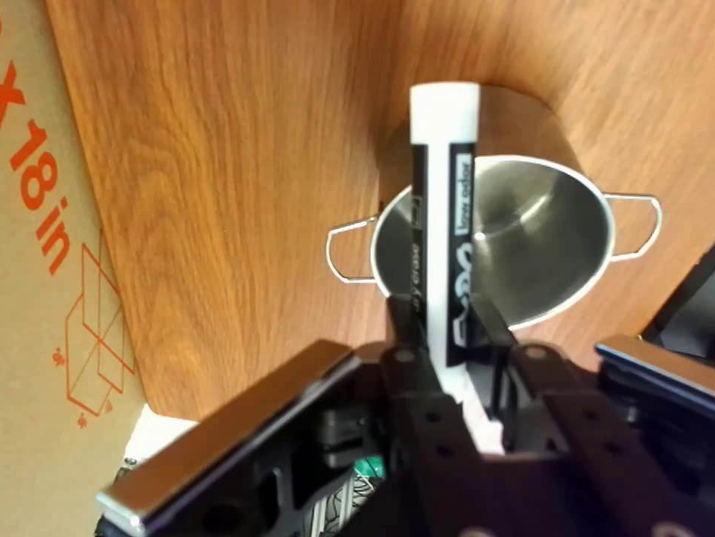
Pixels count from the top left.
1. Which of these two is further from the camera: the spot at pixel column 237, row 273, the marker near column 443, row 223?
The spot at pixel column 237, row 273 is more distant.
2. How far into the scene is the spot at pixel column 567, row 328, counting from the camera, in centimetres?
Approximately 35.4 cm.
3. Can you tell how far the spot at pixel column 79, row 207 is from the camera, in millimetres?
Estimated at 304 mm.
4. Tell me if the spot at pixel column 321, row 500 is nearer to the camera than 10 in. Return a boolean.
True
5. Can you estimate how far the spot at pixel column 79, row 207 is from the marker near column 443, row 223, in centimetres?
Straight line: 23.6 cm.
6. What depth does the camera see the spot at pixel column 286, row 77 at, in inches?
I'd estimate 10.0 in.
